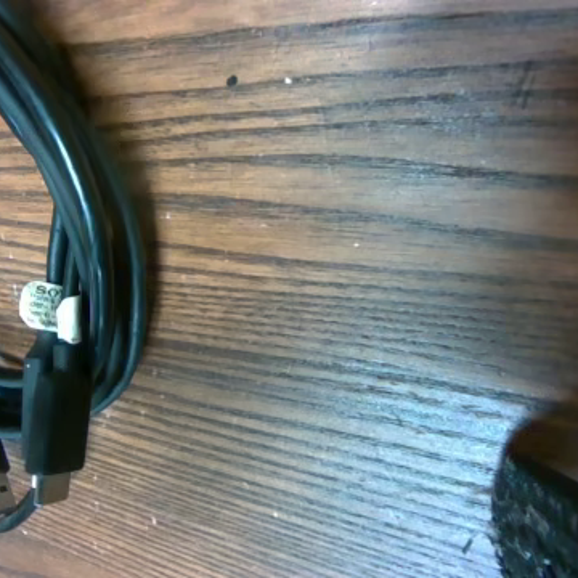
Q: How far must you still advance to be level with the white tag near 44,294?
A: ~1.5 inches
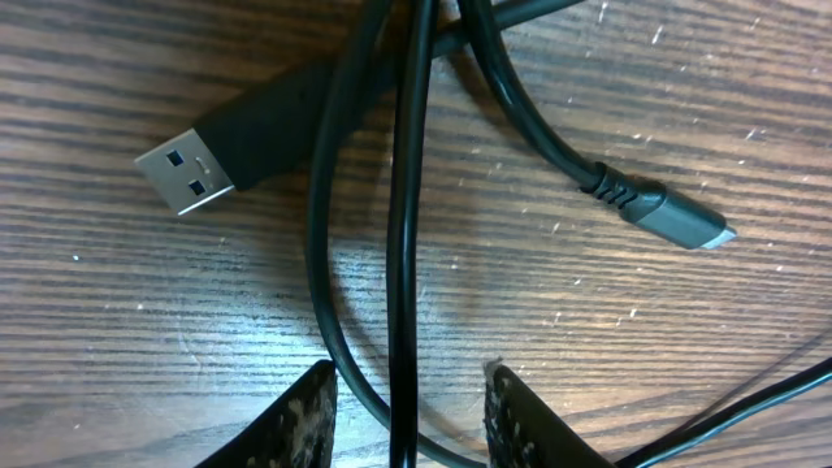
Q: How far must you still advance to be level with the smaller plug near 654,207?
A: ~0.7 inches
